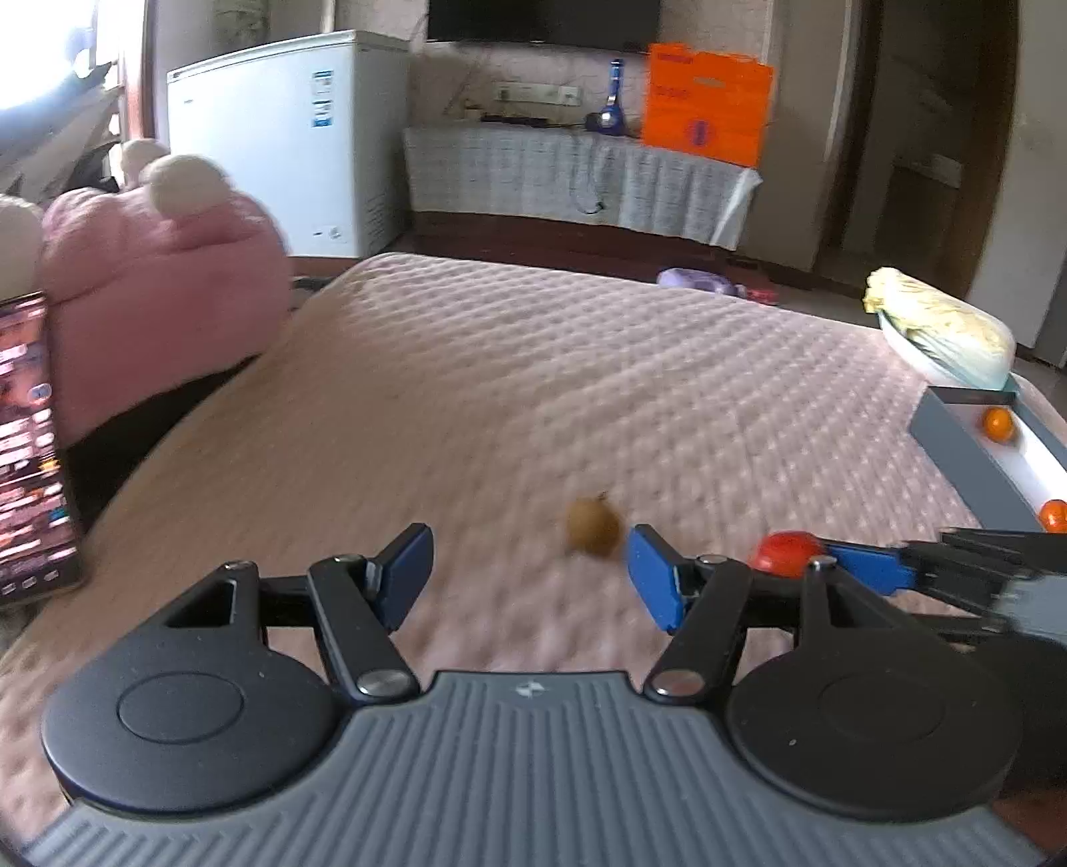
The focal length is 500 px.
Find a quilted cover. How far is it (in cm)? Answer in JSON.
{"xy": [465, 399], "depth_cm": 30.5}
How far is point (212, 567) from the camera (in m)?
0.185
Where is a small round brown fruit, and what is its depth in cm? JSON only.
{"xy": [594, 528], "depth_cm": 21.1}
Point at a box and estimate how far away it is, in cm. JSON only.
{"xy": [705, 107], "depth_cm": 131.9}
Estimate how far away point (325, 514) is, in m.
0.220
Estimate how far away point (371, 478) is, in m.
0.243
